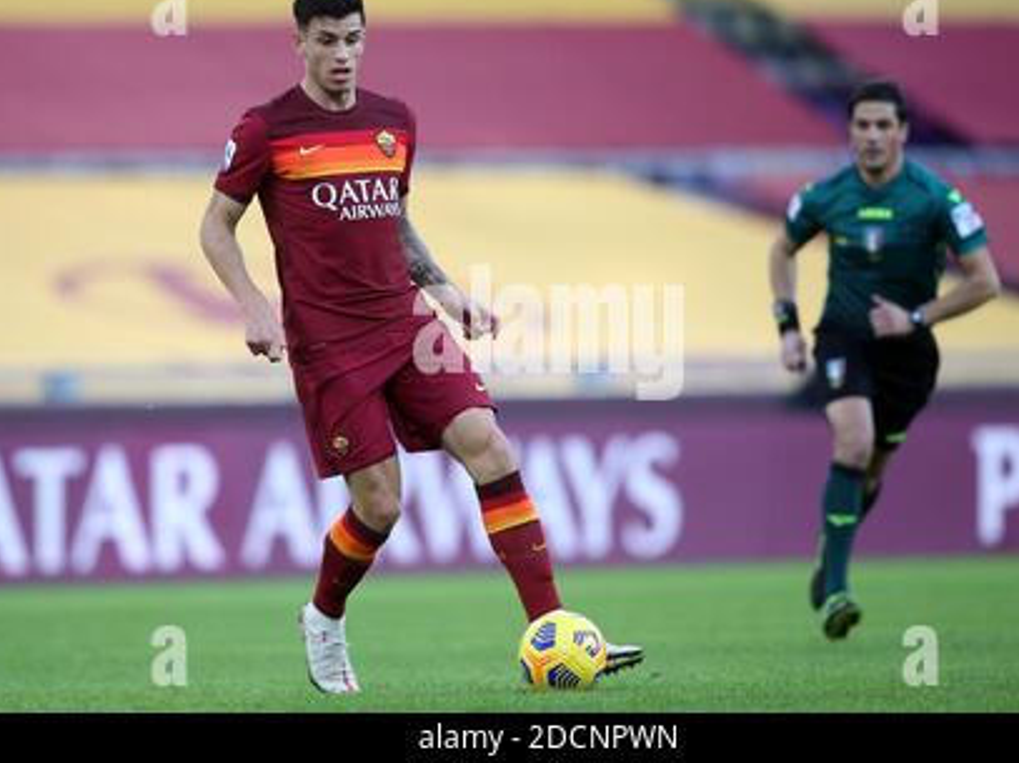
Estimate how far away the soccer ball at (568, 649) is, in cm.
1588.3
